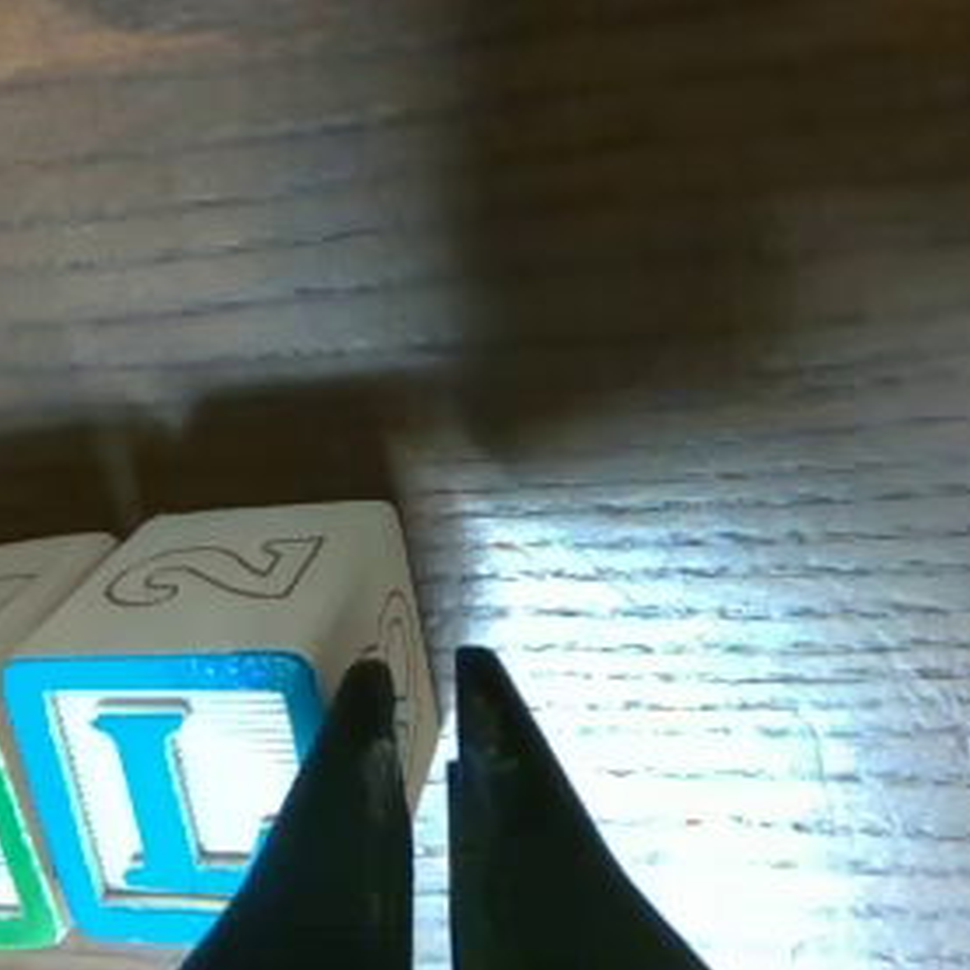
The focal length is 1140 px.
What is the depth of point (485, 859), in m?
0.069
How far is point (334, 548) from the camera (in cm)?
11.2
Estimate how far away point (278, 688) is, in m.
0.095
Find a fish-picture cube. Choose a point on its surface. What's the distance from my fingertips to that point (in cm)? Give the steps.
Where the fingertips would meet: at (393, 759), depth ≈ 9.5 cm
Fish-picture cube: at (190, 656), depth ≈ 9.6 cm
Ahead = object depth - fingertip depth = 9.6 - 9.5 = 0.1 cm
Right of the fingertips ≈ -1.7 cm
Down from the fingertips ≈ -0.8 cm
Straight-line distance = √(ahead² + right² + down²) = √(0.1² + (-1.7)² + (-0.8)²) = 1.9 cm
